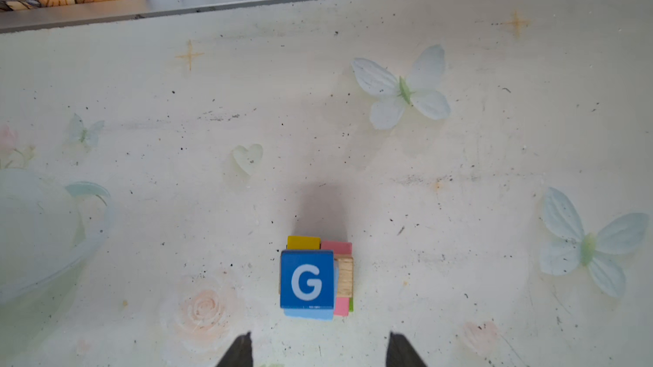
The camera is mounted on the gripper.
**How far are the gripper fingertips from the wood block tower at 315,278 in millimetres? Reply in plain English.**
It measures 69 millimeters.

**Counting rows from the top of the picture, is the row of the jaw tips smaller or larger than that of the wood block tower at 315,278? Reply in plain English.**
The row number is larger for the jaw tips.

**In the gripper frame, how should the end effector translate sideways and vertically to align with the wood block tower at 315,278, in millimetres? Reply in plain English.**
It's 1 millimeter left and 30 millimeters down in the gripper's frame.

